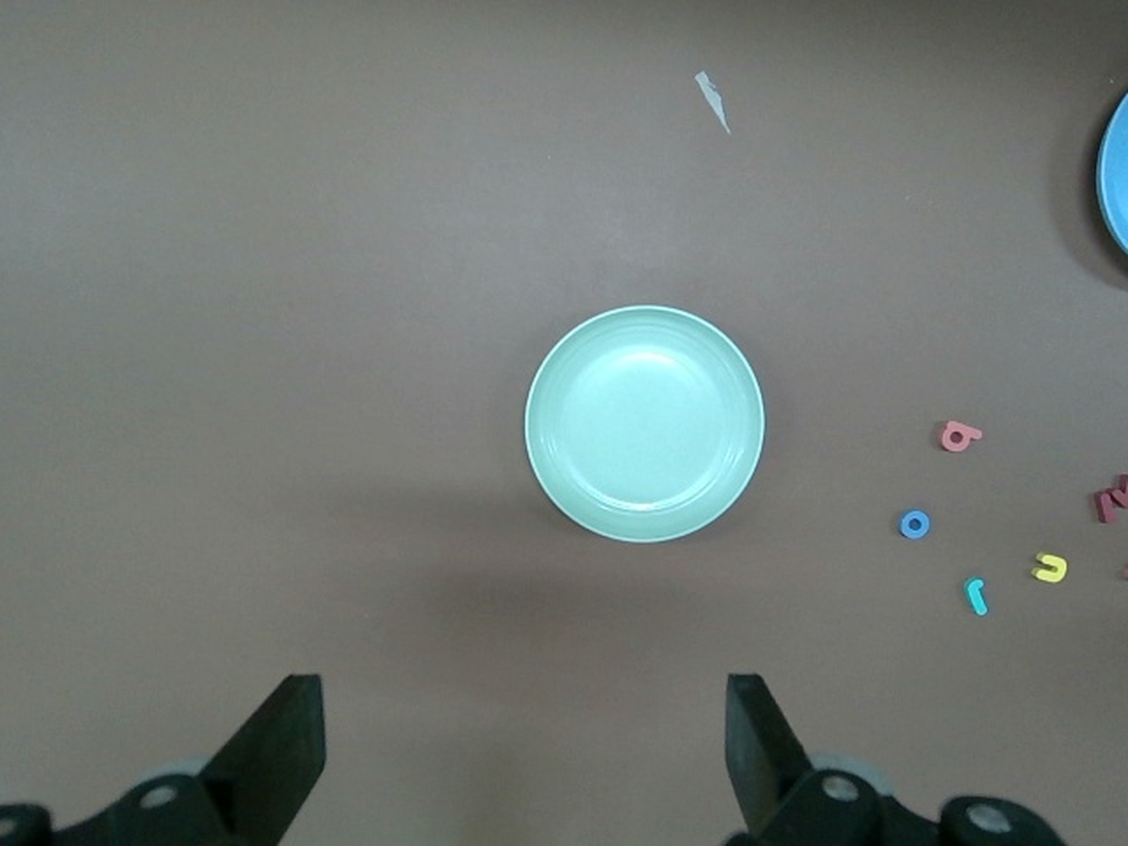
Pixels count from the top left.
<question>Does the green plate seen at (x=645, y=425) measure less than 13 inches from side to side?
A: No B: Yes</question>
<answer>B</answer>
